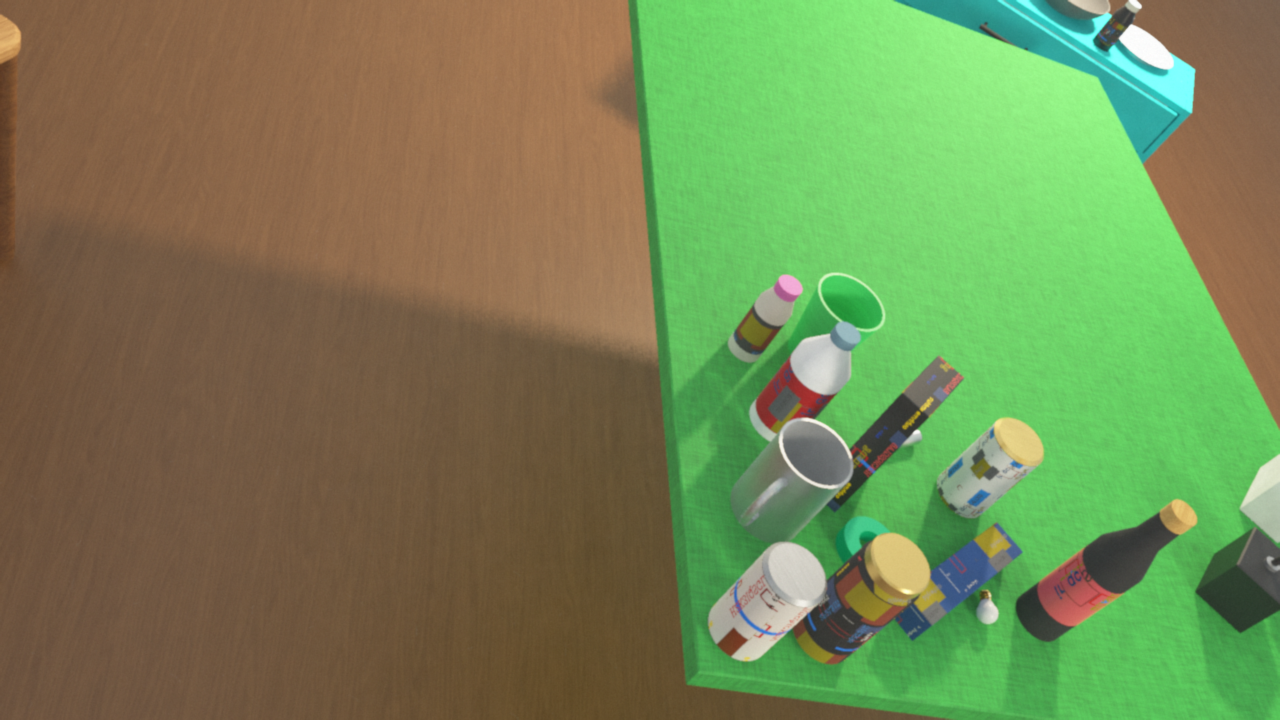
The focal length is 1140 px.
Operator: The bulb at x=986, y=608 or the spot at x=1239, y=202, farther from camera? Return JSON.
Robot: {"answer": "spot at x=1239, y=202"}
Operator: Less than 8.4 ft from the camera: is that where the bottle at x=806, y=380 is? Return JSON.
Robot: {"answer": true}
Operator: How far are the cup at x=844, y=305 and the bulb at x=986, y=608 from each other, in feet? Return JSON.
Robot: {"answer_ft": 1.3}
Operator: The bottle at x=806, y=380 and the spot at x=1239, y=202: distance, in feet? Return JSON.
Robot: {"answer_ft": 11.4}
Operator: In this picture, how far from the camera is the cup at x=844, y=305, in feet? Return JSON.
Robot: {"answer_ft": 4.6}
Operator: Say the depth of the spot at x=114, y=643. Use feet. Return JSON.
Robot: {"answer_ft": 5.2}
